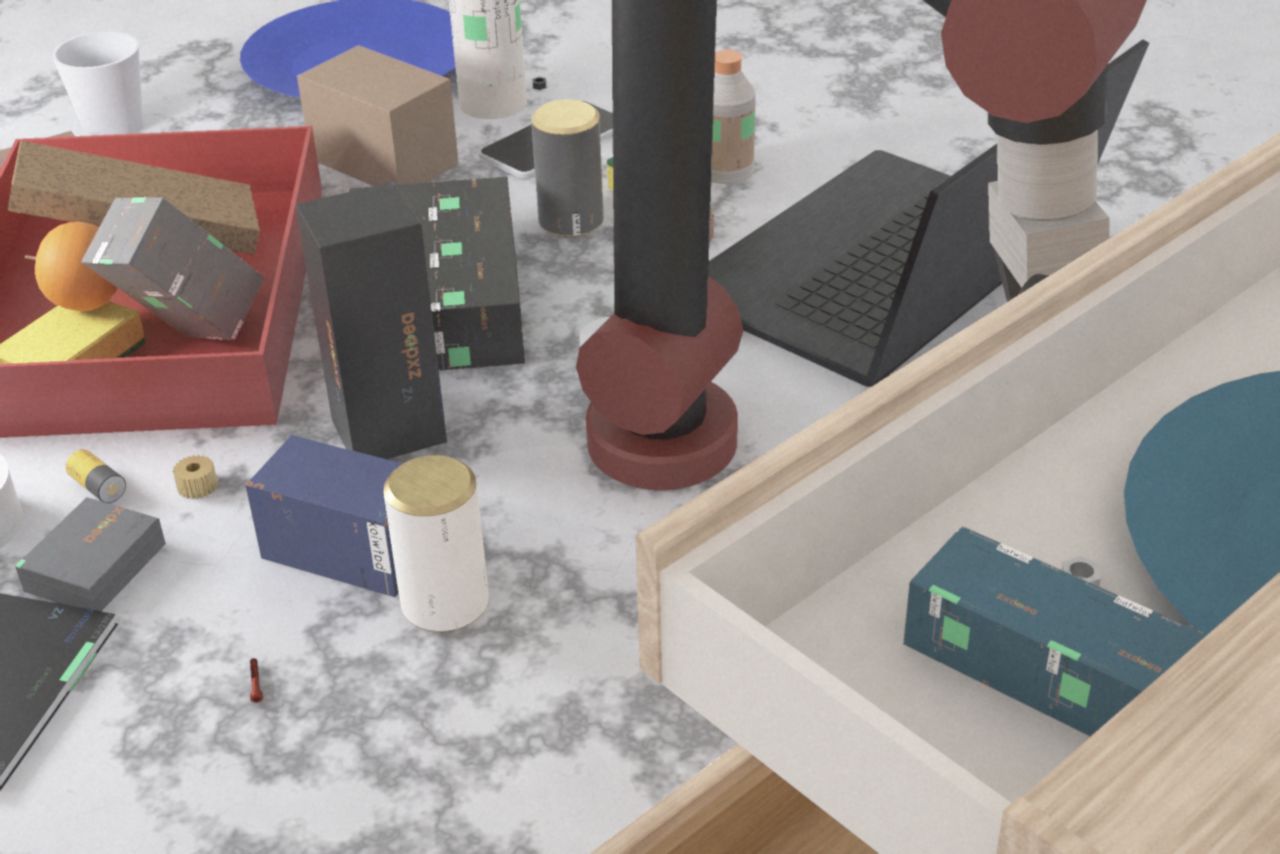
Could you work out the distance between the box @ x=379, y=118 and the surface at x=369, y=371 (cm)? Write numbers in words. forty-four centimetres
How far away does the surface at x=933, y=44 sit from the point where this was shot (cm)? Write numbers in words. two hundred three centimetres
Distance, the can @ x=568, y=168 to the bottle @ x=732, y=121 (cm)? Write numbers in words. nineteen centimetres
Taking 120 centimetres as the threshold, is the box @ x=379, y=118 beyond it from the camera? Reply YES or NO. YES
Depth estimate for the bottle @ x=732, y=121, please. Use cm. Write numbers in words. one hundred seventy-four centimetres
Say the depth of the can @ x=568, y=168. Use cm. Write numbers in words. one hundred sixty-five centimetres
